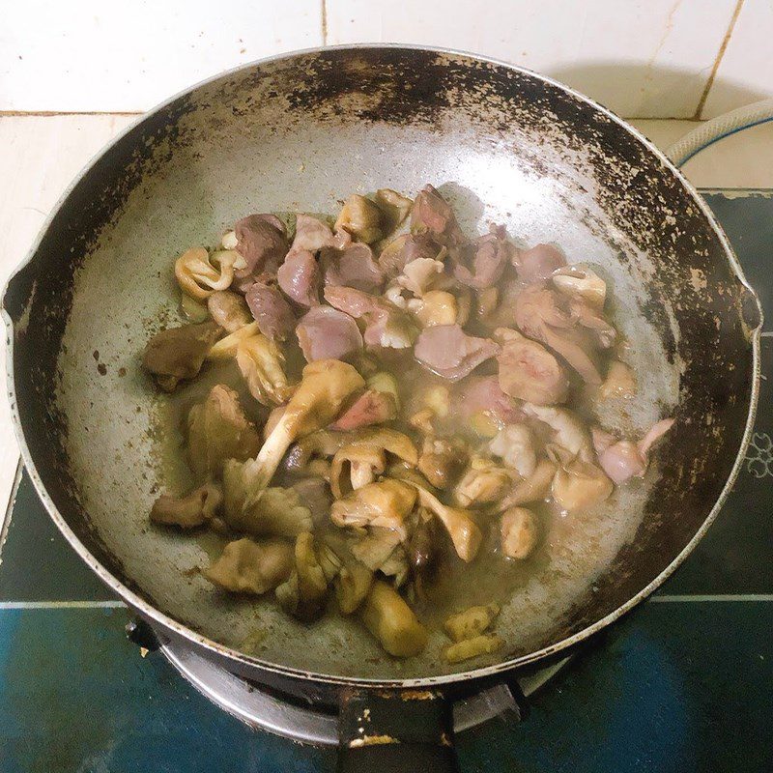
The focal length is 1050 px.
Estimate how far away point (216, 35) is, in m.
0.496
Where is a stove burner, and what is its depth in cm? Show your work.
Position in the image: (318, 720)
Edges: (170, 662), (541, 685)
Apparent span = sqrt((541 - 170)^2 + (685 - 662)^2) = 372 px
Actual span ≈ 13.9 cm
Depth = focal length * actual span / apparent span = 1050 * 13.9 / 372 = 39.2 cm
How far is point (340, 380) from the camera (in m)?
0.415
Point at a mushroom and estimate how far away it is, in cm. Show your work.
Position in the image: (303, 417)
Edges: (245, 504), (346, 363)
Apparent span = sqrt((346 - 245)^2 + (504 - 363)^2) = 173 px
Actual span ≈ 6.8 cm
Depth = focal length * actual span / apparent span = 1050 * 6.8 / 173 = 41.3 cm
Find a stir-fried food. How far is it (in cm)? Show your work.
Position in the image: (390, 414)
Edges: (158, 386), (669, 429)
Apparent span = sqrt((669 - 158)^2 + (429 - 386)^2) = 513 px
Actual span ≈ 20.8 cm
Depth = focal length * actual span / apparent span = 1050 * 20.8 / 513 = 42.6 cm
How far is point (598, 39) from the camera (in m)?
0.496
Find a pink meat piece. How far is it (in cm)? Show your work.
Position in the image: (557, 329)
Edges: (523, 291), (602, 380)
Apparent span = sqrt((602 - 523)^2 + (380 - 291)^2) = 119 px
Actual span ≈ 5.0 cm
Depth = focal length * actual span / apparent span = 1050 * 5.0 / 119 = 44.1 cm
